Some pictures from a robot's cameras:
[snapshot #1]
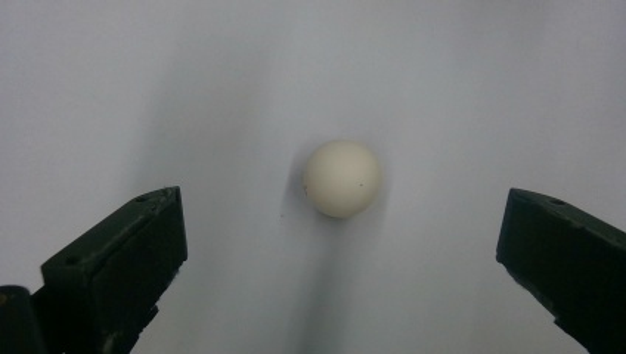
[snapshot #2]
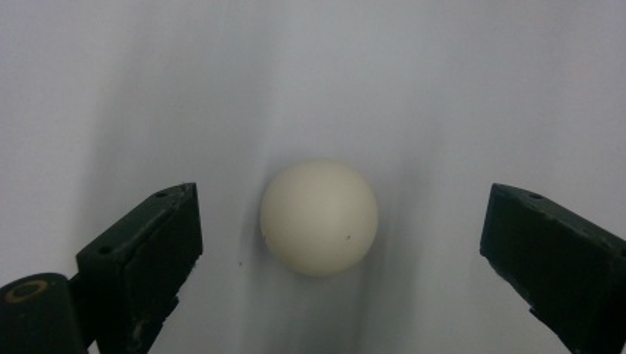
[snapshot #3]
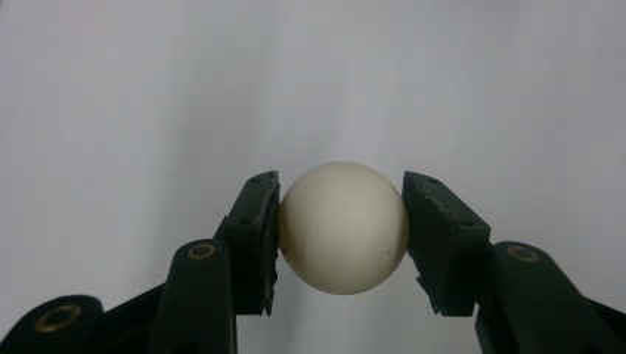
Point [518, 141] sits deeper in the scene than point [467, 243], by five inches.
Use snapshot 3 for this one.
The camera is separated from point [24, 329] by two inches.
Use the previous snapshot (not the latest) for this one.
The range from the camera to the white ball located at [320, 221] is four inches.
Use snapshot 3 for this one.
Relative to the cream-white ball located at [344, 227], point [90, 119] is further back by seven inches.
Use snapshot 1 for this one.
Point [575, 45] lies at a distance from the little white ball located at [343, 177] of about seven inches.
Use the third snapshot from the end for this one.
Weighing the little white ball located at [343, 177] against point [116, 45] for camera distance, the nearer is the little white ball located at [343, 177].
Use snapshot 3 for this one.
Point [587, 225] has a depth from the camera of eight inches.
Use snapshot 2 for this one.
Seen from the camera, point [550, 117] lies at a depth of five inches.
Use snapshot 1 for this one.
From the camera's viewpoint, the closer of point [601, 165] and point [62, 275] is point [62, 275].
